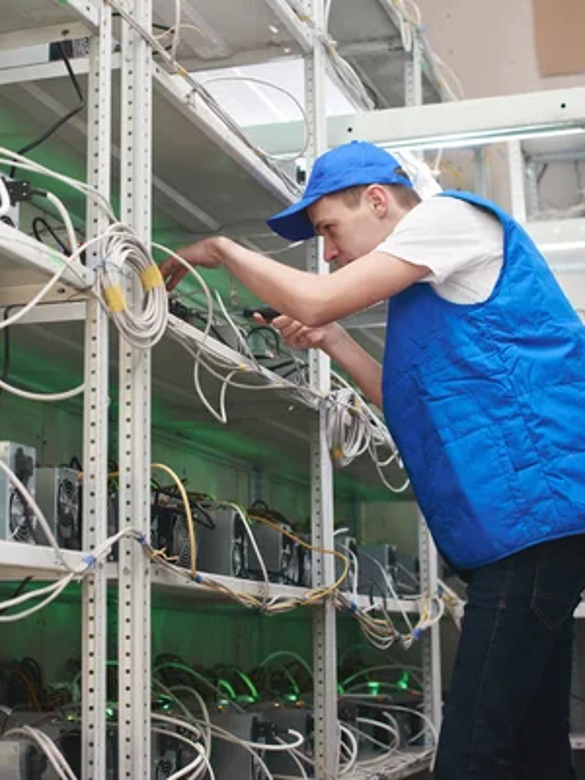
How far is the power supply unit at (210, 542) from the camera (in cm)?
282.4
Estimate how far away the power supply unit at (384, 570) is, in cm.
396.5
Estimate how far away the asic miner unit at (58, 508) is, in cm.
218.8
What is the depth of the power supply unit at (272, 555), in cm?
309.0
